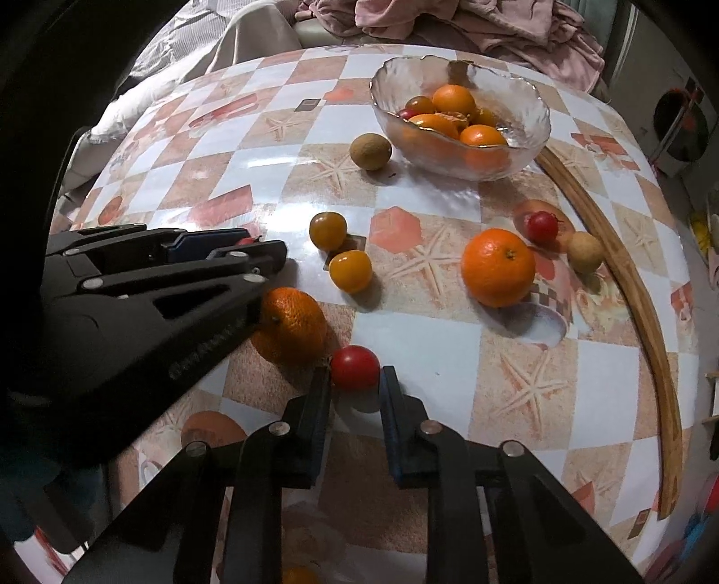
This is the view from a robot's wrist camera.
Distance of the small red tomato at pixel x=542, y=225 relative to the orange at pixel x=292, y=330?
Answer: 148 mm
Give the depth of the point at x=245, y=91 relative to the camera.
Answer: 244 mm
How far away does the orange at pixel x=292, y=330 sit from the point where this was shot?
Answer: 115 mm
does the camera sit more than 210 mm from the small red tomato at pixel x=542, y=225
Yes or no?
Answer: No
